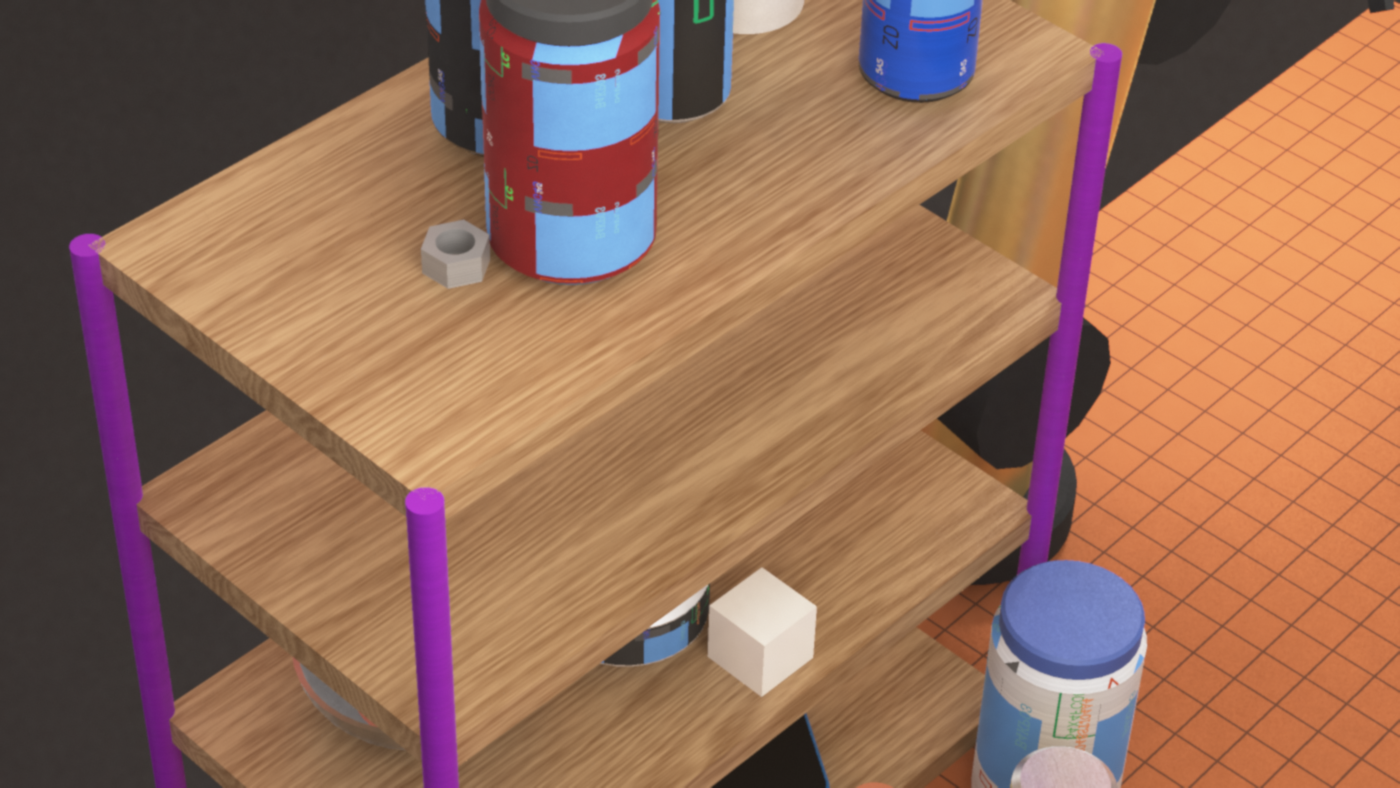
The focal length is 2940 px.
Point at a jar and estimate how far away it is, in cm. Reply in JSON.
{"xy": [1060, 669], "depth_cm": 150.4}
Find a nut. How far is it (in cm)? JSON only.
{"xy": [460, 244], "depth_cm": 123.6}
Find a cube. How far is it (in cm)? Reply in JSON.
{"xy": [761, 631], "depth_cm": 143.7}
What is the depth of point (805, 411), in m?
1.391
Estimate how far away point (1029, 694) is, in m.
1.520
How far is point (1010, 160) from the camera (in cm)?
158.5
